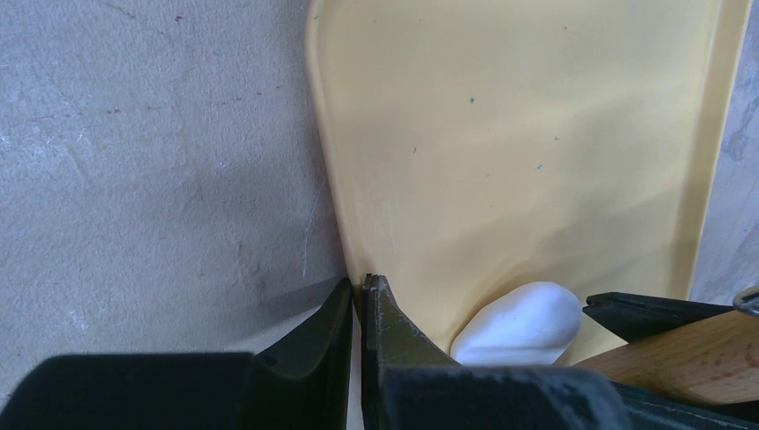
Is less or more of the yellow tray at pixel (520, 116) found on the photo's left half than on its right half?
less
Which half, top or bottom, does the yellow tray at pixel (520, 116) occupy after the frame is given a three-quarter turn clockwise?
top
